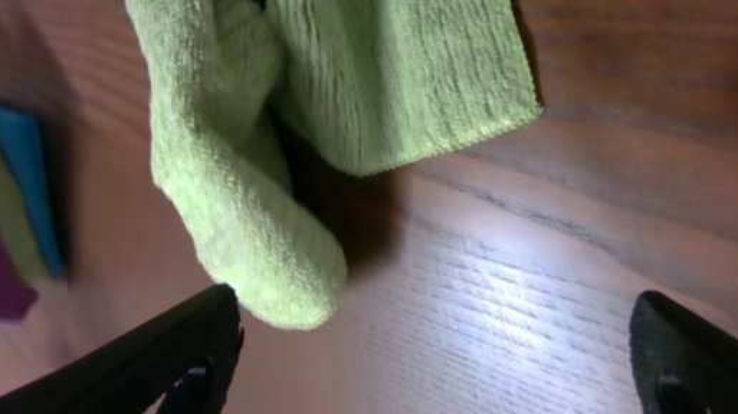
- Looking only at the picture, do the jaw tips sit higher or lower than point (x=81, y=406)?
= higher
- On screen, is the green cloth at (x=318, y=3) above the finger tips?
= yes
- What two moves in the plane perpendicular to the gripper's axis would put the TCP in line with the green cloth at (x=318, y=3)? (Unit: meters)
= left 0.04, then up 0.05
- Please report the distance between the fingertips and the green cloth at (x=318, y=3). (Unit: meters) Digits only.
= 0.12
